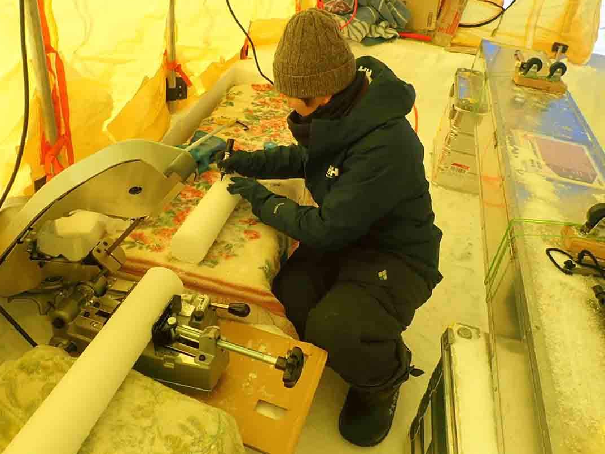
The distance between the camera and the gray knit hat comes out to 1.66 metres.
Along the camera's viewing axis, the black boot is 1.78 metres out.
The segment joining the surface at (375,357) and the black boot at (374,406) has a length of 0.16 metres.
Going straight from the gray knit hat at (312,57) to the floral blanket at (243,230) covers 0.53 metres.
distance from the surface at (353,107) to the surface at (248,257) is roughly 0.47 metres
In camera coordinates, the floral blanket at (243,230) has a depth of 1.93 metres.
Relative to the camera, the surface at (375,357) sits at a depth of 1.69 metres.
